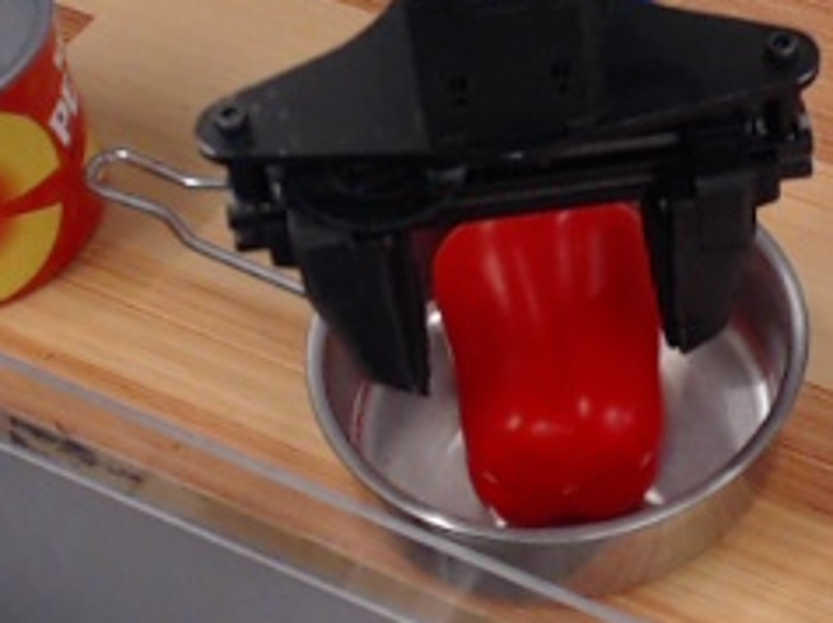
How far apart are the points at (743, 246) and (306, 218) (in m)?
0.076
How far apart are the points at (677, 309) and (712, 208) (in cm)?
3.2
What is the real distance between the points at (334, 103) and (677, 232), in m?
0.062
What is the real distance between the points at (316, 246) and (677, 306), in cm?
6.9
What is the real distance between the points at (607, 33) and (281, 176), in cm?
6.0
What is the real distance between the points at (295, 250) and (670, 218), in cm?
6.6
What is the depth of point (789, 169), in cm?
37.4
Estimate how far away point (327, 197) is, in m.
0.356
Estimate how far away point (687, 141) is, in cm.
36.8
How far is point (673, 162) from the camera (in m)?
0.366
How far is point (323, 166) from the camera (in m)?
0.356
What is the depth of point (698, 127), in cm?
36.1
